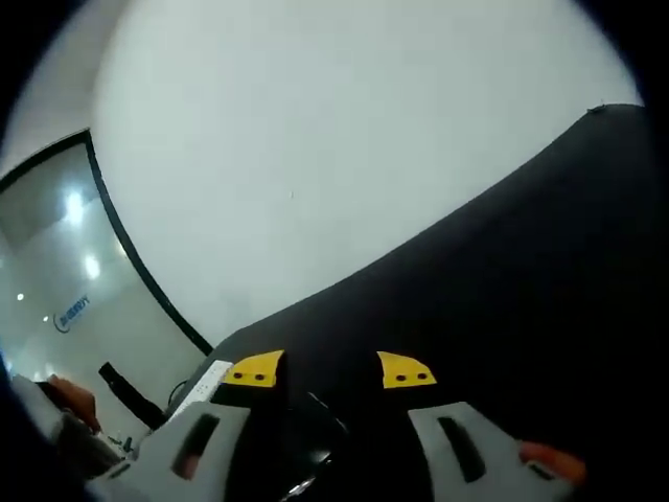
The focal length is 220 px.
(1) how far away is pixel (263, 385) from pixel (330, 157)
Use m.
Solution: 0.30 m.
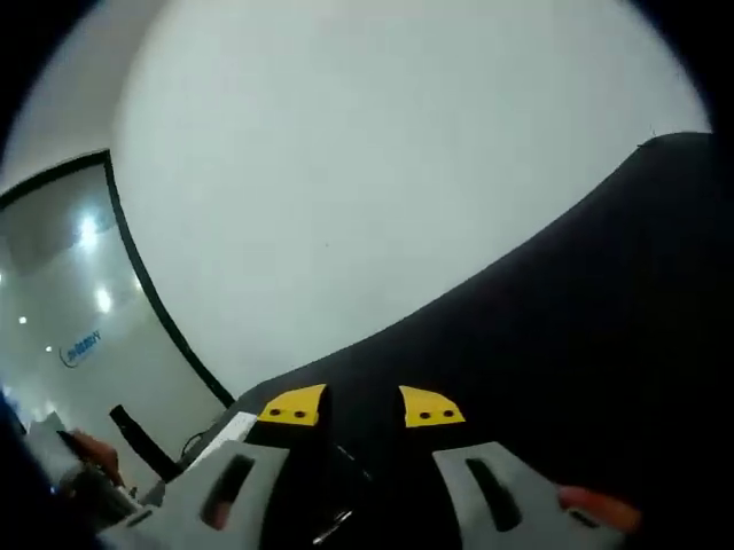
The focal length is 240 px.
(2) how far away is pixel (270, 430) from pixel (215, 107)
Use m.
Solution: 0.57 m.
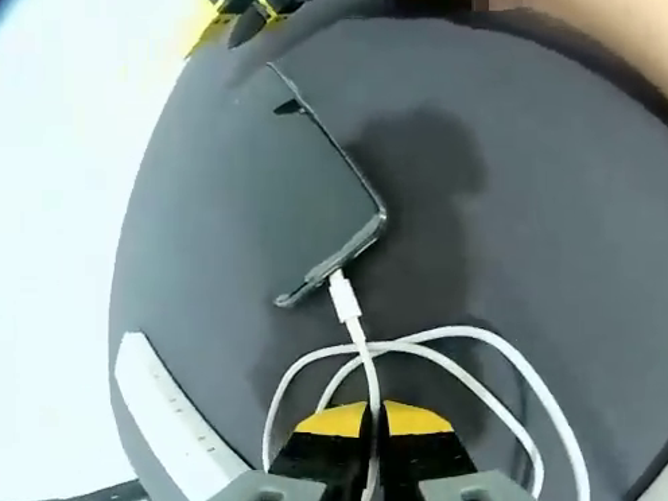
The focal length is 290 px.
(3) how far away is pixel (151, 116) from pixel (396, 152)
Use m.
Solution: 0.40 m.
